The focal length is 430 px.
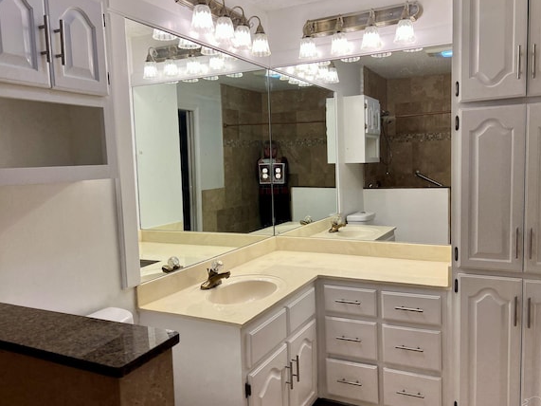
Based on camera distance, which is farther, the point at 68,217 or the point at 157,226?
the point at 157,226

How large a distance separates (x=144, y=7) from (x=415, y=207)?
6.46 ft

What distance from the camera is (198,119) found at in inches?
100

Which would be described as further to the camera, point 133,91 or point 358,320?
point 358,320

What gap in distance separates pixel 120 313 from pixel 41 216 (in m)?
0.51

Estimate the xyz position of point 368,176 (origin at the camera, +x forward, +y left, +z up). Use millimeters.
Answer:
(2942, -674, 180)

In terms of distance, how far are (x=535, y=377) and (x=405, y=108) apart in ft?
5.43

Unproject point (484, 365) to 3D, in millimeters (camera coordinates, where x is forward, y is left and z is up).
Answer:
(2102, -1055, -800)

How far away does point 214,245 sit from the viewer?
8.61 feet

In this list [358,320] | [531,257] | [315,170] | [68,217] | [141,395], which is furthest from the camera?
[315,170]

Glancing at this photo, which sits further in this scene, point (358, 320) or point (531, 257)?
point (358, 320)

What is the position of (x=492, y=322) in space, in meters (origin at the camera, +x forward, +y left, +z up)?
(2.07, -1.08, -0.58)

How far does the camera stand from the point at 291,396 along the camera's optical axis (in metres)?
2.14

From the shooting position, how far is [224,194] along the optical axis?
2790 millimetres

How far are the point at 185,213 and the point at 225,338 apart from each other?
886 millimetres

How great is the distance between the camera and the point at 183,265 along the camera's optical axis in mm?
2323

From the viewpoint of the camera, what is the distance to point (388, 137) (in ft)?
9.23

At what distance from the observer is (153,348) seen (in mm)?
754

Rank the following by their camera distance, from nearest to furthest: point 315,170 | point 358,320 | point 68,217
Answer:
point 68,217 → point 358,320 → point 315,170

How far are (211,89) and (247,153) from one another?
54 centimetres

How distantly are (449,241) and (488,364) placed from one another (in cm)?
79

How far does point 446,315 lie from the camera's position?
221 centimetres

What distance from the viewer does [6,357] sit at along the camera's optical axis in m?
0.84
